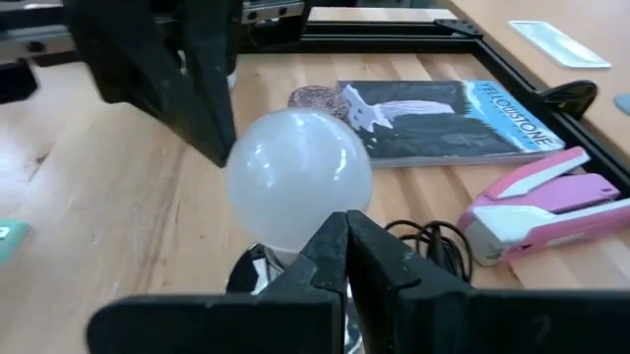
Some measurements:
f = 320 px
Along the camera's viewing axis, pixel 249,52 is 0.457 m out.
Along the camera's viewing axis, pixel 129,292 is 0.211 m out.
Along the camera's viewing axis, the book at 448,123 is 0.350 m out.
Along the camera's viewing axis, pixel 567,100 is 0.365 m out.
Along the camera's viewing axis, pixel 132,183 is 0.278 m out.
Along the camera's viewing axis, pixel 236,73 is 0.414 m out.
